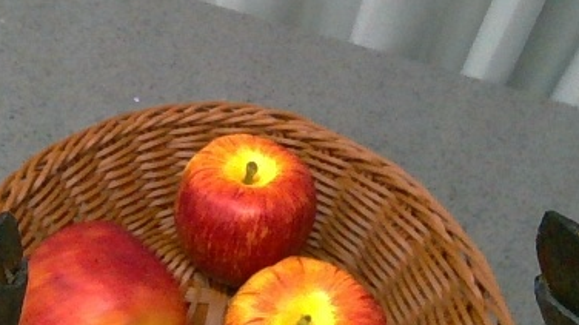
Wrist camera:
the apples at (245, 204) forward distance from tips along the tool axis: 143 mm.
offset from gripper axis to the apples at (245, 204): Right: 6 mm; down: 117 mm.
